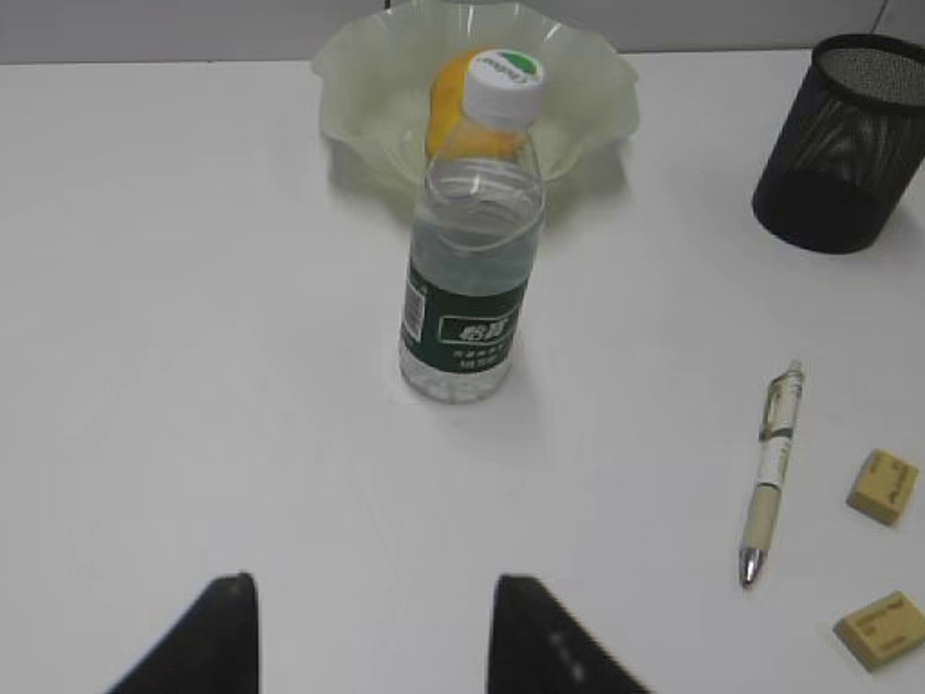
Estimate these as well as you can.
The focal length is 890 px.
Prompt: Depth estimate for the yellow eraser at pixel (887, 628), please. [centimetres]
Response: 36.3 centimetres

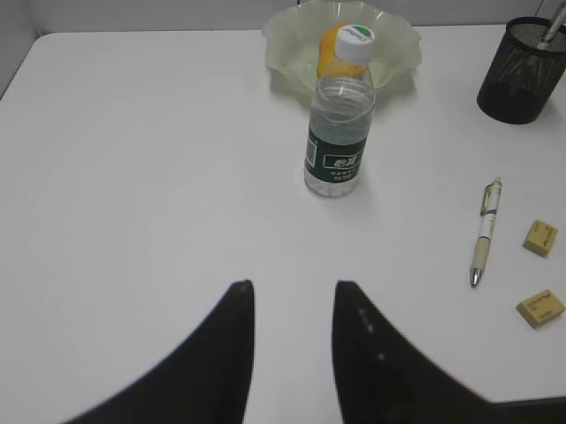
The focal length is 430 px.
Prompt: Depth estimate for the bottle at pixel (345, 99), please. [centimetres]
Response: 36.6 centimetres

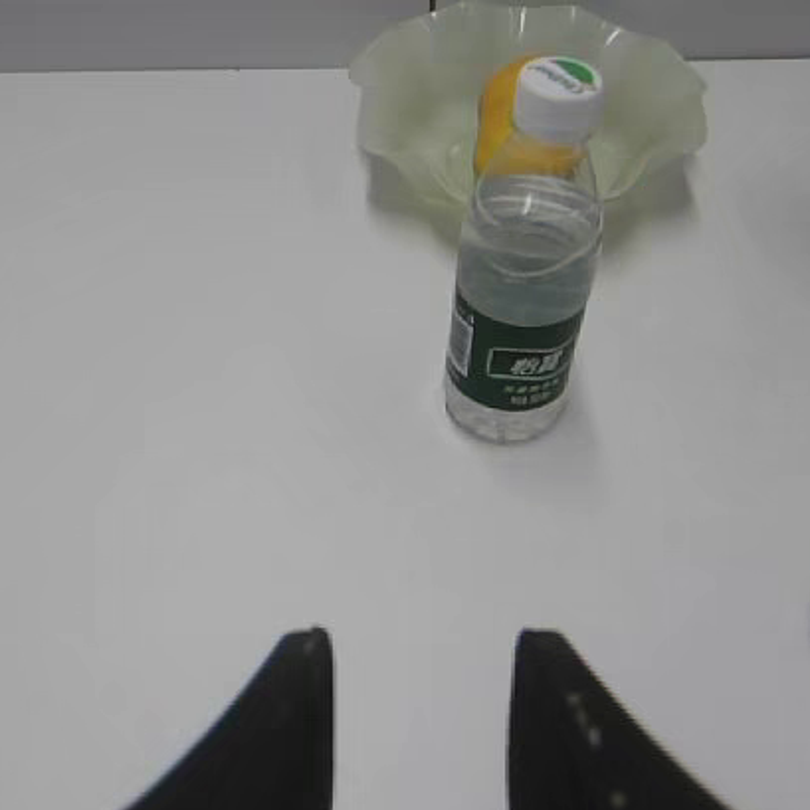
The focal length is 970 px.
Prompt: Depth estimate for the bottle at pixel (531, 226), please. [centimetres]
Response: 36.7 centimetres

